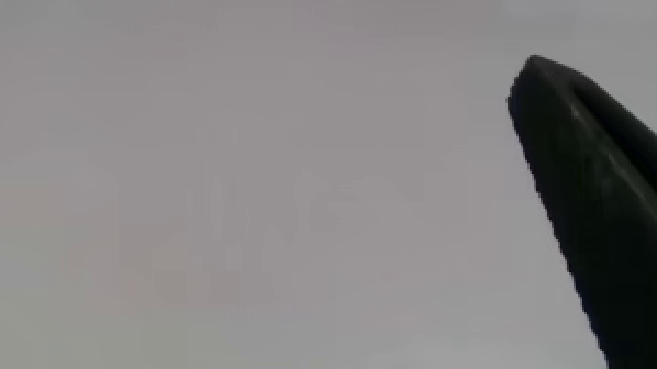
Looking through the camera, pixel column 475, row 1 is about 414 millimetres away.
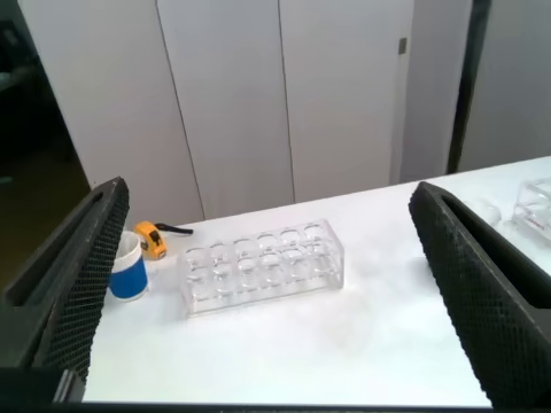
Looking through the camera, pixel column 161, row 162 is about 1347 millimetres away.
